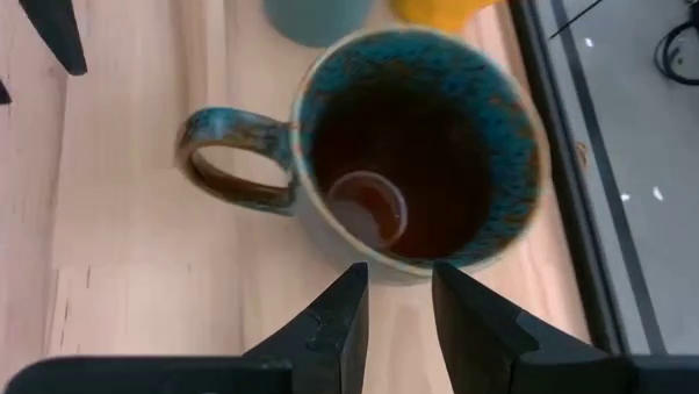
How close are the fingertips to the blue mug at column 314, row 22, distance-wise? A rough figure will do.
21 cm

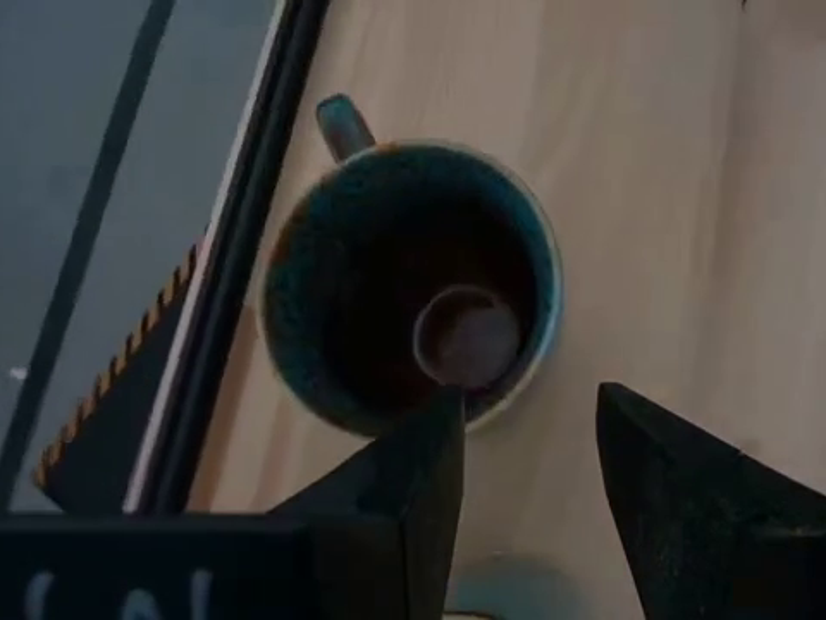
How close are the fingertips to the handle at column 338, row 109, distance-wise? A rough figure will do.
15 cm

